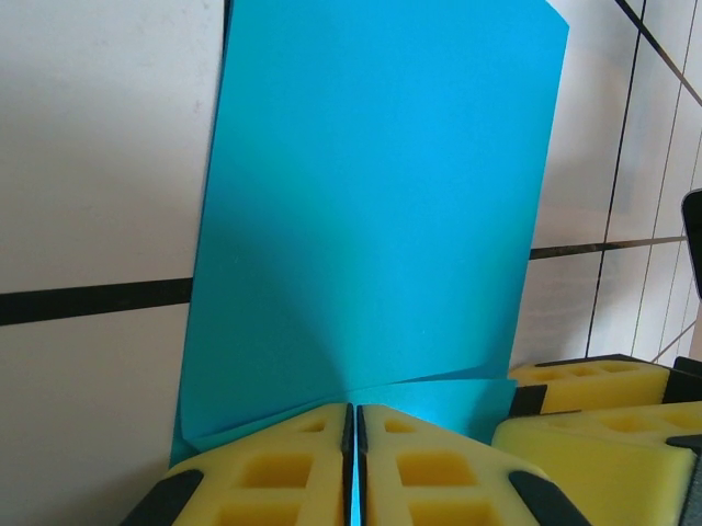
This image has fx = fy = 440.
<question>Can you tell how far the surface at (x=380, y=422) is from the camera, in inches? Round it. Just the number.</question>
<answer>3</answer>
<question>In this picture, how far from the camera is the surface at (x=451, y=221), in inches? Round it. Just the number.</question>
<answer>4</answer>
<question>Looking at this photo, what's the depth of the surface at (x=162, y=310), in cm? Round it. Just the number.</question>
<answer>7</answer>
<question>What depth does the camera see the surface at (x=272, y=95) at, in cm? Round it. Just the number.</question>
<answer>7</answer>
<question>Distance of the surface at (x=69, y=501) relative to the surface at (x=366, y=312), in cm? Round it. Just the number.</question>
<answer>6</answer>
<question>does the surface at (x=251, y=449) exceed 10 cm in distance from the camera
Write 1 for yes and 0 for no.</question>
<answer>0</answer>
